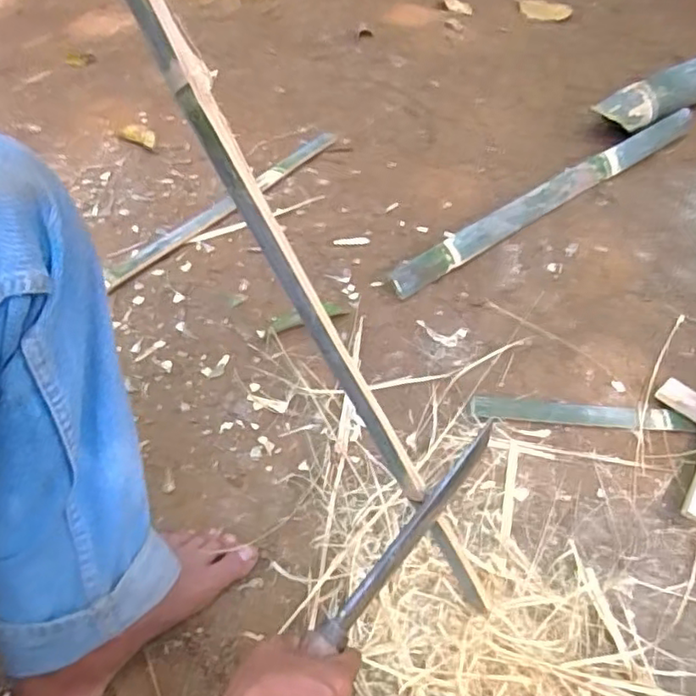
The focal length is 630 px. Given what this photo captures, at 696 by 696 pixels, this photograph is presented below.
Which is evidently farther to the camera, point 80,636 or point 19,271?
point 80,636

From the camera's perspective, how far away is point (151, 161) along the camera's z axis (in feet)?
3.822

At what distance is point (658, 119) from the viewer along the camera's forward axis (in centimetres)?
109.3

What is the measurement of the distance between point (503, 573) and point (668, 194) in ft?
2.378

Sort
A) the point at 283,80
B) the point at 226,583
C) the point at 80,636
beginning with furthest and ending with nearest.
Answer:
the point at 283,80 → the point at 226,583 → the point at 80,636

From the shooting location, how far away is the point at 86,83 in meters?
1.405

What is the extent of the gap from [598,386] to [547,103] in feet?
2.246

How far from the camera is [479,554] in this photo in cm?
62.0

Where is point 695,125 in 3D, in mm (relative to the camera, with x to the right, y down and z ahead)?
(630, -401, 1140)

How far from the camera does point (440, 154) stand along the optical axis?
1.142 meters

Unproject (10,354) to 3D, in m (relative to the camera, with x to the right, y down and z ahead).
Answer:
(-0.205, 0.005, 0.392)

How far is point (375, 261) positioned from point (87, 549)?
583 mm

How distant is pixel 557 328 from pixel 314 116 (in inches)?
27.03

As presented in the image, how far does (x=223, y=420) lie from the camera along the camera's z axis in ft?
2.498

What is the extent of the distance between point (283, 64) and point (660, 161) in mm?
799

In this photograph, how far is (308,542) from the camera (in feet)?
2.138

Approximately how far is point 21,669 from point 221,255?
0.628 metres

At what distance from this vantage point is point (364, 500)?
670 mm

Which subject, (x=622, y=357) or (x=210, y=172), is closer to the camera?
(x=622, y=357)

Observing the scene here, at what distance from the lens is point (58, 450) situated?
44.0cm

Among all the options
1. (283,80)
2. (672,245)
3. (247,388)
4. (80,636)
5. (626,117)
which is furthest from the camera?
(283,80)

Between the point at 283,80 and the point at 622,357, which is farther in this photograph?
the point at 283,80

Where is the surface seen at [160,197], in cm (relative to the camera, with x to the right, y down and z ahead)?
(-31.0, -24.6, 108.0)
